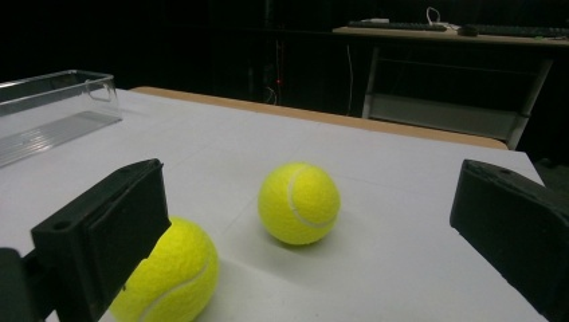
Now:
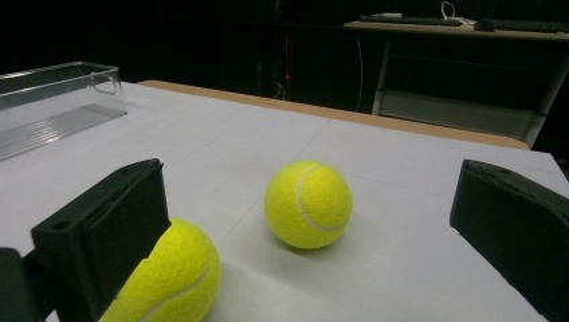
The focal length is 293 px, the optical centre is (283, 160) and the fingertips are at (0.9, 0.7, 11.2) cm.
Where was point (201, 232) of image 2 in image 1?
[201, 229]
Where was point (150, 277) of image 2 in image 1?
[156, 269]
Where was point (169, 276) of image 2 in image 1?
[173, 268]
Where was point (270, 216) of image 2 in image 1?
[263, 215]
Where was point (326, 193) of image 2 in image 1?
[315, 192]
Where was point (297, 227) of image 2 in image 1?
[288, 224]
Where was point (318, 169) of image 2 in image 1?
[308, 170]
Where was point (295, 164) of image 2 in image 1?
[287, 165]
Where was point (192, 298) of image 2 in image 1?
[194, 288]
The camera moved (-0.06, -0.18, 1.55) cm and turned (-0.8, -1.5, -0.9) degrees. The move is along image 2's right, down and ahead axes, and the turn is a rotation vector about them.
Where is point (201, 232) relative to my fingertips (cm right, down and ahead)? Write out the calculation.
Match in image 1: (201, 229)
Lens distortion: small
With the camera's turn undone = (201, 229) rotated by (0.8, 1.5, 0.9) degrees = (208, 223)
Parallax in y = 223 − 232 = -9 px, too small to triangulate
Depth ≈ 16.9 cm
Right of the camera = (x − centre x) × depth / focal length = (201 − 283) × 16.9 / 293 = -4.7 cm
Down from the camera = (y − centre y) × depth / focal length = (232 − 160) × 16.9 / 293 = 4.2 cm
Offset = (right, down, depth) − fingertips = (-4.7, 4.2, 16.9) − (0.9, 0.7, 11.2) = (-5.6, 3.5, 5.7) cm
Is that point where the fingertips would close? no
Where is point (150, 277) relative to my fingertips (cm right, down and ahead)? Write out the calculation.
Match in image 1: (156, 269)
Lens distortion: small
With the camera's turn undone = (156, 269) rotated by (0.8, 1.5, 0.9) degrees = (164, 261)
Parallax in y = 261 − 277 = -16 px
Pixels from centre = 261 − 160 = 101 px
Depth = (focal length × move down − pixels from centre × move ahead) / parallax = (293 × (-0.18) − 101 × 1.55) / (-16) = (-52.74 − 156.55) / (-16) = -209.29 / (-16) = 13.1 cm
Right of the camera = (x − centre x) × depth / focal length = (150 − 283) × 13.1 / 293 = -5.9 cm
Down from the camera = (y − centre y) × depth / focal length = (277 − 160) × 13.1 / 293 = 5.2 cm
Offset = (right, down, depth) − fingertips = (-5.9, 5.2, 13.1) − (0.9, 0.7, 11.2) = (-6.8, 4.5, 1.9) cm
Is that point where the fingertips would close? no
